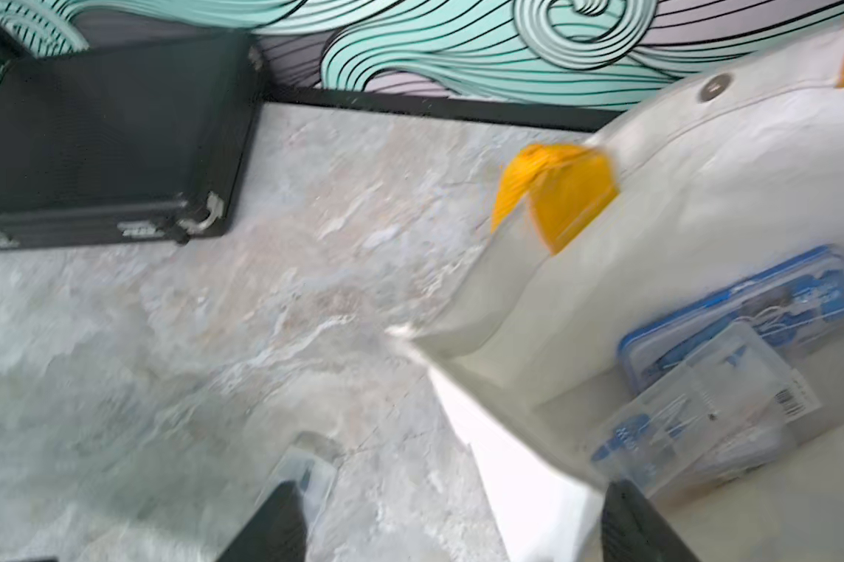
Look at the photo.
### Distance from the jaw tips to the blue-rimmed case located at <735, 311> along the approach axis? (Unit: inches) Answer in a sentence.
Moving straight along its axis, the tool tip reaches the level of the blue-rimmed case located at <735, 311> after 7.6 inches.

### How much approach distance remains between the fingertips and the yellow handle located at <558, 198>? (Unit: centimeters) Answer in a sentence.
The yellow handle located at <558, 198> lies ahead of the gripper tips, along the gripper axis, by 10.8 centimeters.

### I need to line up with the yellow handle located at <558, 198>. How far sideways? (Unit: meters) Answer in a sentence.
The left/right displacement of the yellow handle located at <558, 198> relative to the tool tip is 0.043 meters to the right.

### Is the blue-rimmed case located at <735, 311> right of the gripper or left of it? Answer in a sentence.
From the hand's current position, the blue-rimmed case located at <735, 311> is to the right.

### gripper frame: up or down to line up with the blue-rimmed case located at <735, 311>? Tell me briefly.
Move the gripper down.

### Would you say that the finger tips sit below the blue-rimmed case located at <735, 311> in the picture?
Yes.

